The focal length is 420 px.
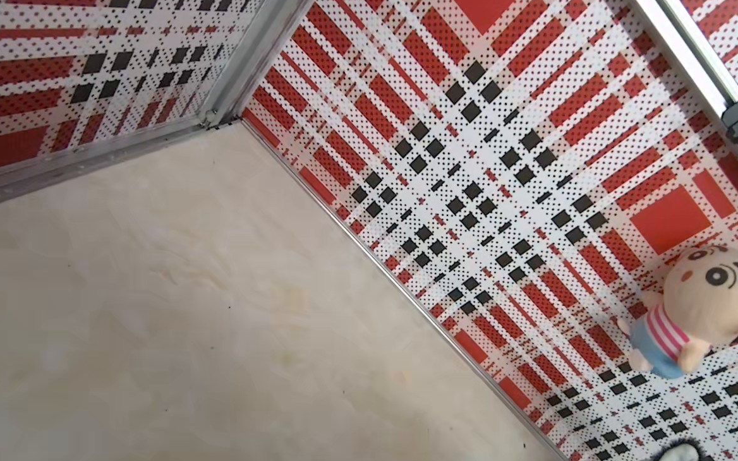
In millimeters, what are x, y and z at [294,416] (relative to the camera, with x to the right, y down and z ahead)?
(-69, 166, 400)

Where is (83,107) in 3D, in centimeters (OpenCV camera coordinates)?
(-27.5, -11.0, 44.3)

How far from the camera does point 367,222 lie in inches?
27.09

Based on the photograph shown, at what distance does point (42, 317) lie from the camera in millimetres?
318

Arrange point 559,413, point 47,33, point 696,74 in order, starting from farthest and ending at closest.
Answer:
1. point 559,413
2. point 696,74
3. point 47,33

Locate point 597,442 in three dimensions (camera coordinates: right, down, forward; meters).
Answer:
(0.412, 0.357, 0.718)

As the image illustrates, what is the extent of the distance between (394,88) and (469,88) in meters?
0.10

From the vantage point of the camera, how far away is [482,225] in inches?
24.82

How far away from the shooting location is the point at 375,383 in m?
0.50

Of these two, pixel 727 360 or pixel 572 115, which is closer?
pixel 572 115

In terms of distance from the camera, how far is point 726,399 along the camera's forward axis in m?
0.61

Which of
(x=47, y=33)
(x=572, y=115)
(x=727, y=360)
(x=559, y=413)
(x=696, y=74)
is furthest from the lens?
(x=559, y=413)

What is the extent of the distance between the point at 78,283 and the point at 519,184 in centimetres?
50.9

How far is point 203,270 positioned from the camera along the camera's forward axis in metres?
0.43

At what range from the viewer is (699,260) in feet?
1.60

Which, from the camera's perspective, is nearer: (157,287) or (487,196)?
(157,287)

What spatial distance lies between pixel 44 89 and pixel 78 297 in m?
0.17

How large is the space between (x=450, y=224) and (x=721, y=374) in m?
0.46

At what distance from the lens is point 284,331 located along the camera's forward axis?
0.46 m

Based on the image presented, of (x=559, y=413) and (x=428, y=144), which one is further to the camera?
(x=559, y=413)

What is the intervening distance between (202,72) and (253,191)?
160mm

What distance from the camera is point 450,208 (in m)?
0.64

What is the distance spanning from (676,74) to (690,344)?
29.8 centimetres
